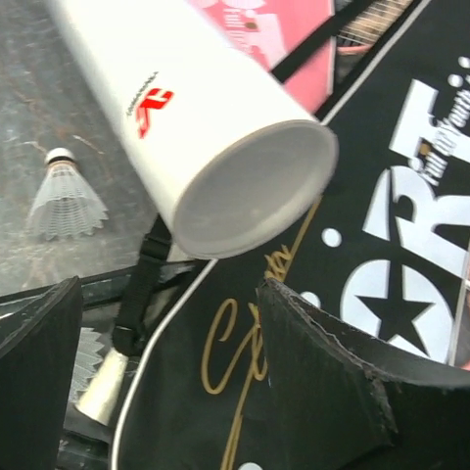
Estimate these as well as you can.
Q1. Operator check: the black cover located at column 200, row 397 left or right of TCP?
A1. That's right.

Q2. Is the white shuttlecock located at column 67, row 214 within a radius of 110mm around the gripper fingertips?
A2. No.

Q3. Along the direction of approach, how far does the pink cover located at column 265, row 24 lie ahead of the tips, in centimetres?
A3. It's 36.5cm.

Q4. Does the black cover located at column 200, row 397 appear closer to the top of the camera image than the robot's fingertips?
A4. No.

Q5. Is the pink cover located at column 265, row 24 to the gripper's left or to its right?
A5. From what I can see, right.

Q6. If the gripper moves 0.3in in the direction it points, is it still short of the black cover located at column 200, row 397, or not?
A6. Yes.

